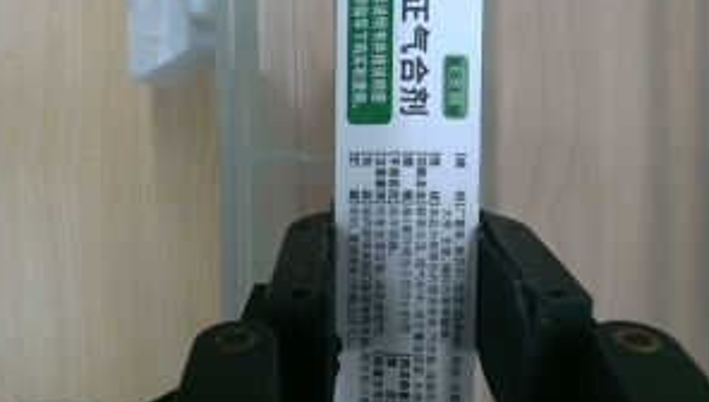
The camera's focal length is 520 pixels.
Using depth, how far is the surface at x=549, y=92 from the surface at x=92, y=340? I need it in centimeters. The distance is about 20.7 cm.
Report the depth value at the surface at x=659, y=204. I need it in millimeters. About 209 mm.
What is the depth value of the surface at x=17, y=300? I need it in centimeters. Close to 20.3 cm.
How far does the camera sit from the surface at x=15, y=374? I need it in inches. The surface at x=15, y=374 sits about 7.9 in away.
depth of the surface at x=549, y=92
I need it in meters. 0.209 m.
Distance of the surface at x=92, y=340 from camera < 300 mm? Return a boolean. true
